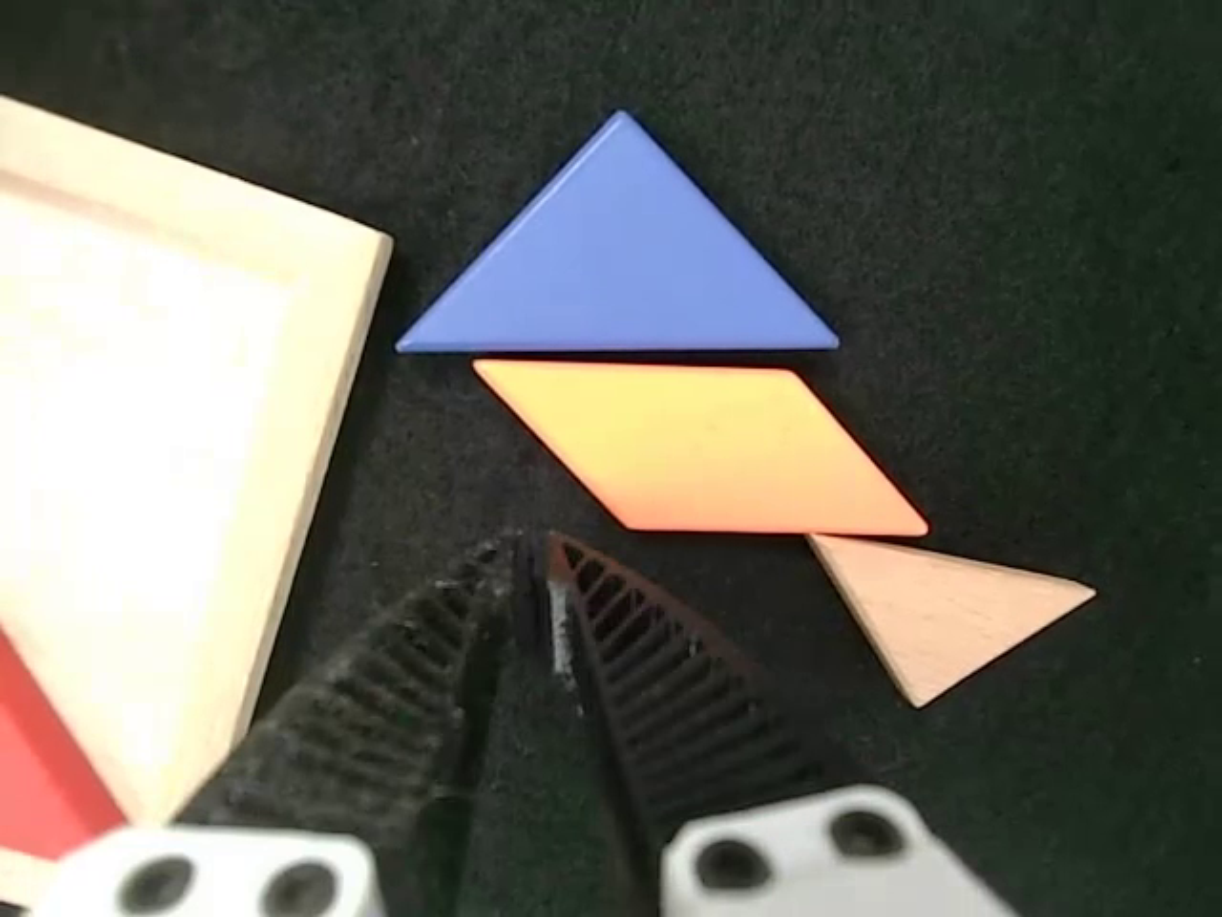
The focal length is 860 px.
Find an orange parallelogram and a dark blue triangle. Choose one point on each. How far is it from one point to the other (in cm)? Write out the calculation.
Orange parallelogram: at (697, 449), depth: about 13.4 cm
Dark blue triangle: at (621, 258), depth: about 13.0 cm
Gap across the image: about 3.1 cm
Depth gap = 13.4 - 13.0 = 0.4 cm
Total distance = sqrt(gap across the image^2 + depth gap^2) = sqrt(3.1^2 + 0.4^2) = 3.1 cm
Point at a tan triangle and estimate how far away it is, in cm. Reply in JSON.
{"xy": [946, 608], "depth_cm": 14.2}
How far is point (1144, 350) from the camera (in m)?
0.14
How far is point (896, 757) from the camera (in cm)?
15.4
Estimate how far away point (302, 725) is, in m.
0.09
